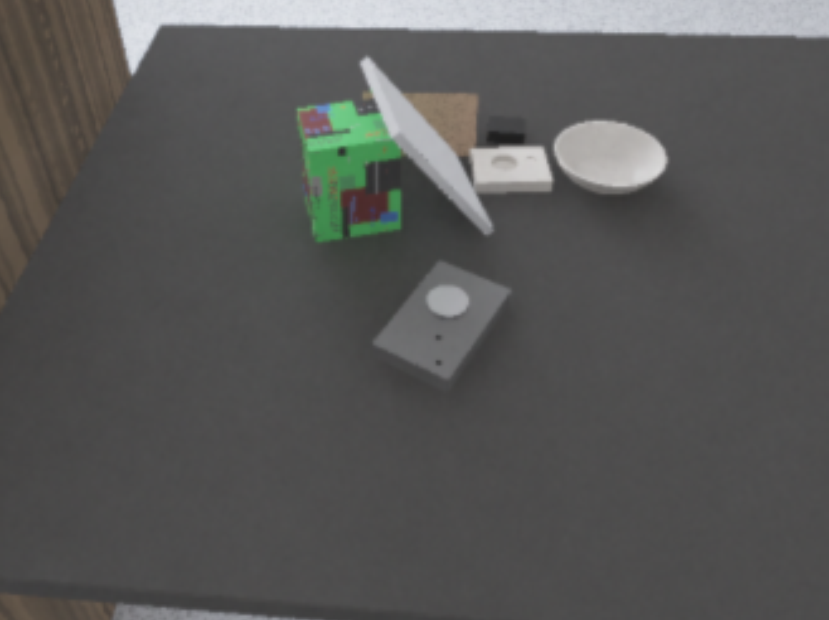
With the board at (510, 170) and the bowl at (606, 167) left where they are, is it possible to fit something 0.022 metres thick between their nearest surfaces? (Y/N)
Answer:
N
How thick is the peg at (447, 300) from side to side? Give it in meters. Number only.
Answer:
0.042
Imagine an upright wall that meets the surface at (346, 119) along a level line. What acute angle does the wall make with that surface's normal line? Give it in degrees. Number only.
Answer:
0
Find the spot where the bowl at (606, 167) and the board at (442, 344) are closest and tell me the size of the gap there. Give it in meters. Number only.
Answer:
0.189
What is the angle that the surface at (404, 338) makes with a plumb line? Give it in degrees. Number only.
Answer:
90
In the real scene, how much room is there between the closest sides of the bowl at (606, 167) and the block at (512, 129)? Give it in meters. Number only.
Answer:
0.051
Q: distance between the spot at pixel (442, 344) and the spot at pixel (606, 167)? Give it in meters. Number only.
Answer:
0.372
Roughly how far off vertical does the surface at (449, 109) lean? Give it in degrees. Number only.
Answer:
33
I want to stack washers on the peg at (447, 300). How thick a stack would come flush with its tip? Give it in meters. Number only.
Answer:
0.007
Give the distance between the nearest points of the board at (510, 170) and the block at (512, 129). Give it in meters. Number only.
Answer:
0.026
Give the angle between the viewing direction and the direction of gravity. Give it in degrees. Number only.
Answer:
42
